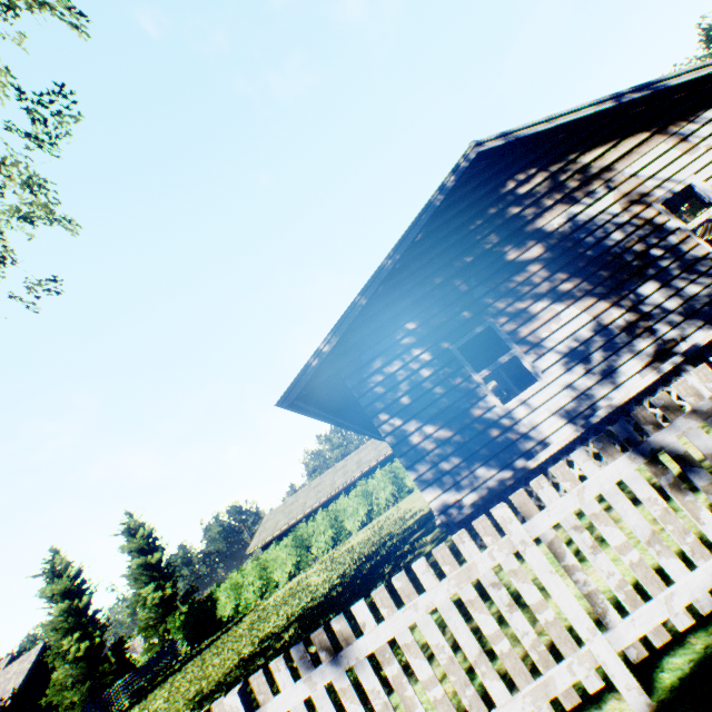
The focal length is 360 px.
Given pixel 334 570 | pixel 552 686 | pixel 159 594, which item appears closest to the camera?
pixel 552 686

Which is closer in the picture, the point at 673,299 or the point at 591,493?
the point at 591,493

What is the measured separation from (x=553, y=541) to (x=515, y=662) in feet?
2.83

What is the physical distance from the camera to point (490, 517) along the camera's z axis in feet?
20.6

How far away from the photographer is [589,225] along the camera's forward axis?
7.28 m

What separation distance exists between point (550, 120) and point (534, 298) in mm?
3832

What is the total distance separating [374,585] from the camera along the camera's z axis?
31.0ft

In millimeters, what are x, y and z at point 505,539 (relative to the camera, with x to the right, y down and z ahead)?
(1120, 1369, 2664)

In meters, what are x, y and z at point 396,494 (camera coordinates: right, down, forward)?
(3.04, 10.36, 26.64)

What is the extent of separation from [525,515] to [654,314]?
6.11 metres

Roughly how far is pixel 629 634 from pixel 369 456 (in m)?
30.0

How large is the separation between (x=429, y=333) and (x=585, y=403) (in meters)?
3.06

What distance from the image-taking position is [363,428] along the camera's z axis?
15.9 metres

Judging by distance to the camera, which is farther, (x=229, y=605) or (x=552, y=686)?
(x=229, y=605)

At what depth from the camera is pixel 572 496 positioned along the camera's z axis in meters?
2.66

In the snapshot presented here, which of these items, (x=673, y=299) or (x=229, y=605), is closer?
(x=673, y=299)

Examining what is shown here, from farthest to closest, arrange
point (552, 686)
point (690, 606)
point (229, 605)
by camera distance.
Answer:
point (229, 605)
point (690, 606)
point (552, 686)

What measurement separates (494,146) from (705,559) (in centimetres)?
776

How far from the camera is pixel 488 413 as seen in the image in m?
6.66

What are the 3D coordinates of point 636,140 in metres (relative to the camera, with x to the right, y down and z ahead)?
(5.99, -4.59, 7.59)

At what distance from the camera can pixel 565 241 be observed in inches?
286

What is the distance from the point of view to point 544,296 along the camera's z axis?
7.05 metres

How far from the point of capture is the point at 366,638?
266 centimetres
